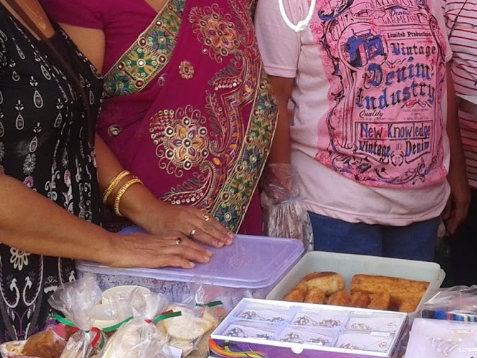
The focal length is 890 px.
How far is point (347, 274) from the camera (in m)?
1.773
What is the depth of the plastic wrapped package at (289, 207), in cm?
235.5
